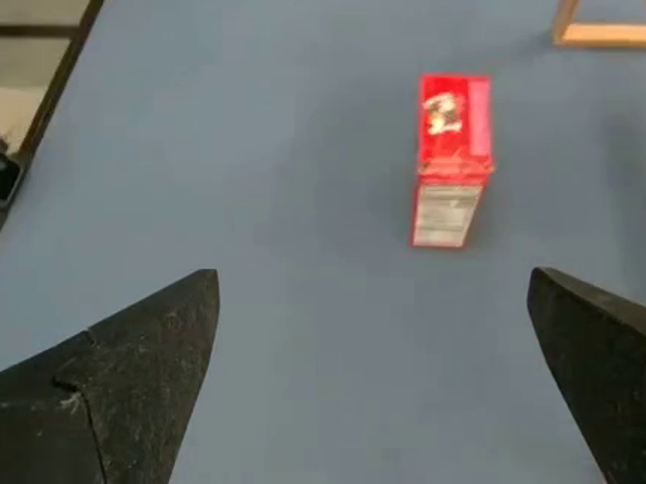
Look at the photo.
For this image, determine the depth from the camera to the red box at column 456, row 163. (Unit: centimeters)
27.2

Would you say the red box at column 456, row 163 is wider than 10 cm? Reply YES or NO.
NO.

